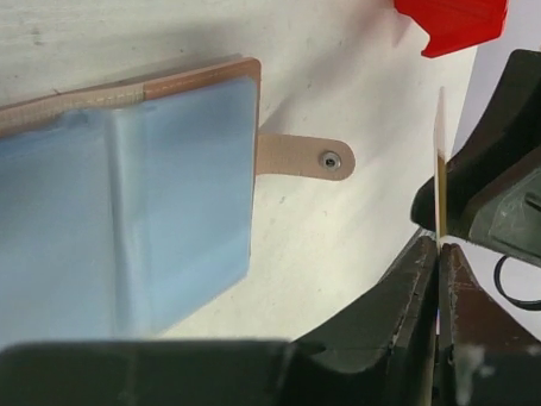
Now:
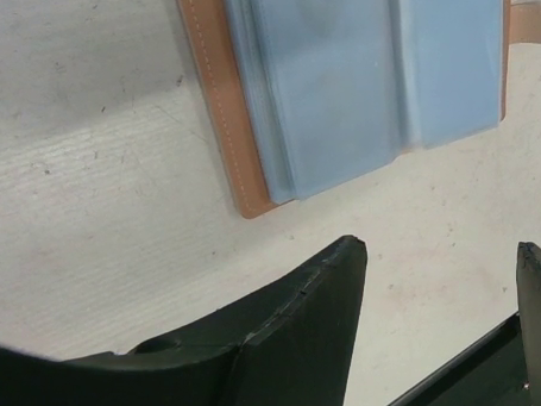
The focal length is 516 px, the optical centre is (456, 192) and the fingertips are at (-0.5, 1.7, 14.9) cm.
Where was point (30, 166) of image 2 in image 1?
out of view
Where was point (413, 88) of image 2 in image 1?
[139, 272]
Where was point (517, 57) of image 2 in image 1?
[262, 187]
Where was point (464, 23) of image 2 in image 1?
[209, 178]
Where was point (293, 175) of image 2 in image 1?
out of view
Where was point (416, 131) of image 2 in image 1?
[142, 321]
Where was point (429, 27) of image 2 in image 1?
[163, 193]
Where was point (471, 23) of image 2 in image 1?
[217, 175]
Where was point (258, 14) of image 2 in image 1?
out of view
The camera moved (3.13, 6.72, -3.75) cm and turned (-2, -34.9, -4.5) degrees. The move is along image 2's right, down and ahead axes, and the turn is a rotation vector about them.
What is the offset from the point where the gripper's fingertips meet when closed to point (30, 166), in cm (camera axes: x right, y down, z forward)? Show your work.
In image 1: out of view, so can't triangulate
Estimated depth ~ 16.9 cm
Right of the camera ~ -14.2 cm
Down from the camera ~ -0.9 cm
From the fingertips = (right, down, depth) - fingertips = (-14.2, -0.9, 16.9) - (-0.5, 1.7, 14.9) = (-13.7, -2.6, 2.0) cm
Between the fingers? no
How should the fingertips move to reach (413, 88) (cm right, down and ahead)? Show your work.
In image 1: (139, 272)
Lens distortion: small
Corrected for the turn = (139, 272) rotated by (2, 34.9, 4.5) degrees = (483, 233)
Shift in y = 233 - 88 = 145 px
Pixels from centre = 233 - 192 = 41 px
Depth = (focal length * move down - pixels from centre * move ahead) / shift = (516 * 6.72 - 41 * (-3.75)) / 145 = (3467.52 - (-153.75)) / 145 = 3621.27 / 145 = 25.0 cm
Right of the camera = (x - centre x) * depth / focal length = (413 - 456) * 25.0 / 516 = -2.1 cm
Down from the camera = (y - centre y) * depth / focal length = (88 - 192) * 25.0 / 516 = -5.0 cm
From the fingertips = (right, down, depth) - fingertips = (-2.1, -5.0, 25.0) - (-0.5, 1.7, 14.9) = (-1.6, -6.7, 10.1) cm
Between the fingers? no
